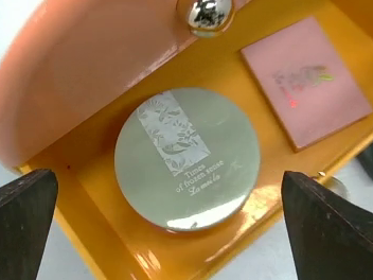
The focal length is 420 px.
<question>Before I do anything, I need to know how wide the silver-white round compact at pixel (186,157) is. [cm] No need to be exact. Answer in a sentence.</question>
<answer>The width across the silver-white round compact at pixel (186,157) works out to 7 centimetres.</answer>
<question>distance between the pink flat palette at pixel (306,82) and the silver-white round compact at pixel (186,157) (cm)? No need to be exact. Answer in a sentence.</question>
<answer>Going straight from the pink flat palette at pixel (306,82) to the silver-white round compact at pixel (186,157) covers 10 centimetres.</answer>
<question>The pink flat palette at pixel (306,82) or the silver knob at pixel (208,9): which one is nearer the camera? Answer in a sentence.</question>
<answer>The pink flat palette at pixel (306,82) and the silver knob at pixel (208,9) differ in depth, and the closer of them is the silver knob.</answer>
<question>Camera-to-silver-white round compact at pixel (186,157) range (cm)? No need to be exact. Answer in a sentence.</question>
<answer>From the lens, the silver-white round compact at pixel (186,157) is about 21 centimetres away.</answer>
